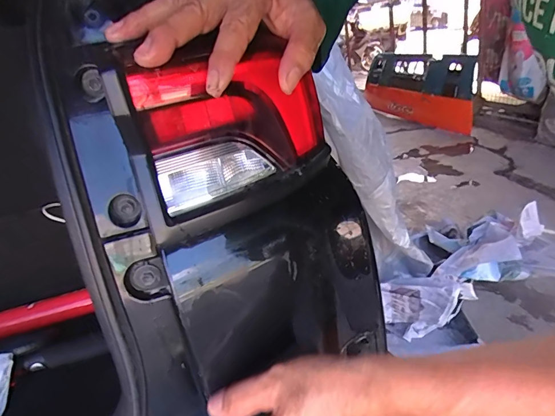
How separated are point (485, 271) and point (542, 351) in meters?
1.413

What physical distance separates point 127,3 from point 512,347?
16.54 inches

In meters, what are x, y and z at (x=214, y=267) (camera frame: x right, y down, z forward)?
(-0.050, 0.047, 0.302)

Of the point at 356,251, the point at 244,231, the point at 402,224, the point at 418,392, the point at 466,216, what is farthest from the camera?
the point at 466,216

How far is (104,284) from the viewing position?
306 millimetres

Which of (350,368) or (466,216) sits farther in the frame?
(466,216)

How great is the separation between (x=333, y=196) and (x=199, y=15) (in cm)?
19.1

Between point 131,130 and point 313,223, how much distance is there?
6.71 inches

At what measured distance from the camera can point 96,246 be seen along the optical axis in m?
0.302

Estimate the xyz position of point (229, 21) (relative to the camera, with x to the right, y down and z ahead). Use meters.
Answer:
(-0.032, -0.127, 0.257)

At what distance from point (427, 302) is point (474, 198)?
1.431 meters

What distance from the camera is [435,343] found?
138.2 cm

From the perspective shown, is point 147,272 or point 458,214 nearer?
point 147,272

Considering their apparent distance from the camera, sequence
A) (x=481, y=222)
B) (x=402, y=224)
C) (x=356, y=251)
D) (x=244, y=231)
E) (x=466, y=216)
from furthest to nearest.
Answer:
1. (x=466, y=216)
2. (x=481, y=222)
3. (x=402, y=224)
4. (x=356, y=251)
5. (x=244, y=231)

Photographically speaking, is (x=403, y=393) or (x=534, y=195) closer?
(x=403, y=393)

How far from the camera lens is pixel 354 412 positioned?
0.875 ft

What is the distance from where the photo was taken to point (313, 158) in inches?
13.54

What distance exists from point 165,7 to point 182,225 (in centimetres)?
15.5

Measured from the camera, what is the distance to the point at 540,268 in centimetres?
161.1

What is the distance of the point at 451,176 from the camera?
2.573 m

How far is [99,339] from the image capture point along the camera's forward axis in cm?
63.7

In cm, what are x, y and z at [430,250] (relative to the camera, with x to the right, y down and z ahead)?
(73.6, 20.4, 181.9)

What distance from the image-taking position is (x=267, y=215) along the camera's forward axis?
0.320m
